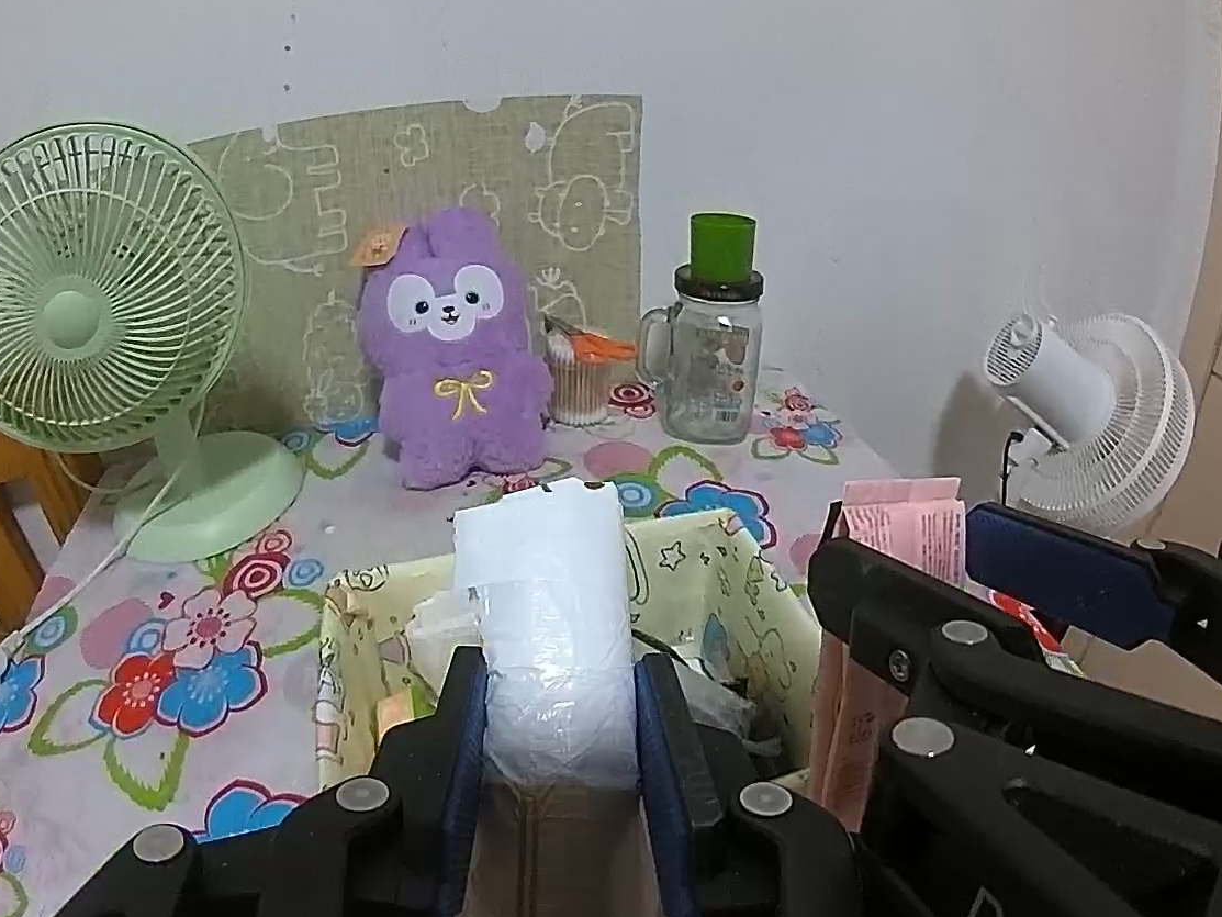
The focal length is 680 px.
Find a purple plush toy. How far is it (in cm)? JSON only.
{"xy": [446, 312], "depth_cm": 49.3}
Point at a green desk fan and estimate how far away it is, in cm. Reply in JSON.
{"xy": [86, 263], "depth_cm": 29.1}
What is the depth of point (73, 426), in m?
0.343
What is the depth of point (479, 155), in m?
0.519
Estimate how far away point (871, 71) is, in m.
0.529
